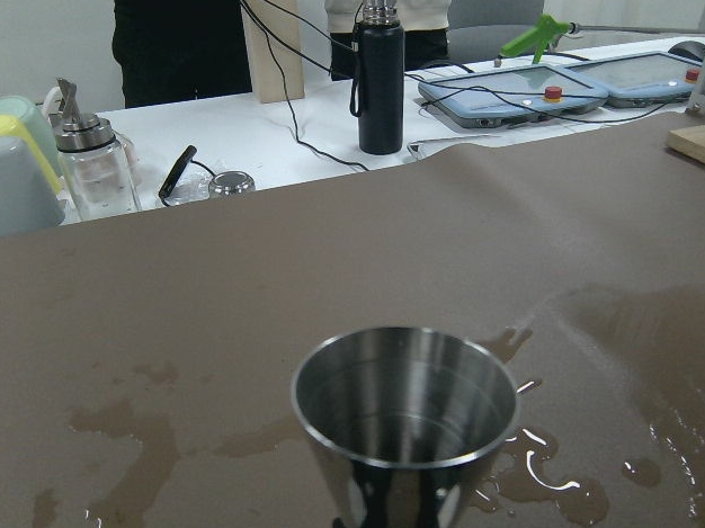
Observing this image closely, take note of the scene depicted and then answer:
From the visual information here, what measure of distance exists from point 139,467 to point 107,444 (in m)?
0.026

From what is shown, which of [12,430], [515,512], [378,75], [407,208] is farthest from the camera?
[378,75]

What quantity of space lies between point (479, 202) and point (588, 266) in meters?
0.118

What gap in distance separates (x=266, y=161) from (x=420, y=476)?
0.729 m

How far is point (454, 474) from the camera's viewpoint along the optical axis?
0.149 metres

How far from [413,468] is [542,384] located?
0.175 m

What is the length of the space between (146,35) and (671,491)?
1.385 m

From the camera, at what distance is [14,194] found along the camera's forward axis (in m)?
0.474

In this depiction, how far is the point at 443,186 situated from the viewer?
1.643 feet

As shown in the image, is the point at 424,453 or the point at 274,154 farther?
the point at 274,154

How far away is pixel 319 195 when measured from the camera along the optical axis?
495 mm

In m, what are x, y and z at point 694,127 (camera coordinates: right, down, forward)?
(0.367, -0.147, 0.561)

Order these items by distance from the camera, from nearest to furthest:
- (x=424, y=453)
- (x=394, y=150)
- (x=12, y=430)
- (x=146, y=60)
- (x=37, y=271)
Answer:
(x=424, y=453)
(x=12, y=430)
(x=37, y=271)
(x=394, y=150)
(x=146, y=60)

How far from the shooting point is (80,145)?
0.482 meters

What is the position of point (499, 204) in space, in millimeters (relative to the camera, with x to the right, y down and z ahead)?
(131, -53, 468)

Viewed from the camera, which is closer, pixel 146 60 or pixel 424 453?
pixel 424 453

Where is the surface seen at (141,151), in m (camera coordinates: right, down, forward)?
(-0.352, -0.188, 0.875)

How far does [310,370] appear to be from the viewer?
0.186 meters

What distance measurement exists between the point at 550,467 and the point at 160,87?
1.354m

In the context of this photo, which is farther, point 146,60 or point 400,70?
point 146,60

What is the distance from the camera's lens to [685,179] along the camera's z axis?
1.634 feet

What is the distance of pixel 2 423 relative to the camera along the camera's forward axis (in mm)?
284

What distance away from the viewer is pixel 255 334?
0.337 m
